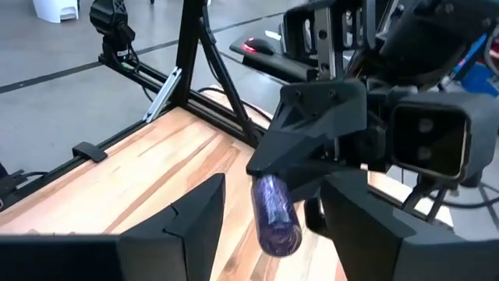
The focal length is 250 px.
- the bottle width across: 1.6 centimetres
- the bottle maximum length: 3.7 centimetres
